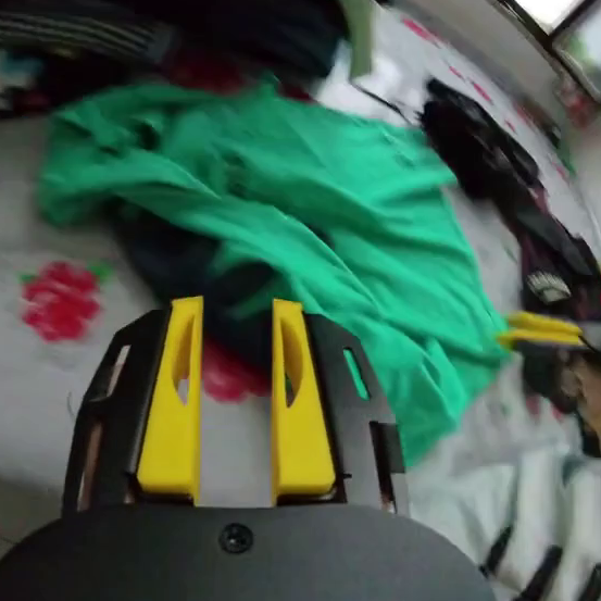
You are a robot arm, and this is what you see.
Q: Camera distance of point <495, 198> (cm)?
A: Its depth is about 65.3 centimetres.
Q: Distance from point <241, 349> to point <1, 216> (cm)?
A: 30.7 centimetres or so.
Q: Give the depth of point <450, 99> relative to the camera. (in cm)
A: Point <450, 99> sits about 54.6 centimetres away.
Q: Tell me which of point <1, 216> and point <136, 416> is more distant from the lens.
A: Probably point <1, 216>.
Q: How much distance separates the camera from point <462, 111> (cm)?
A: 53.3 centimetres or so.
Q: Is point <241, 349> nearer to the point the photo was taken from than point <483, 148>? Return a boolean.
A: True
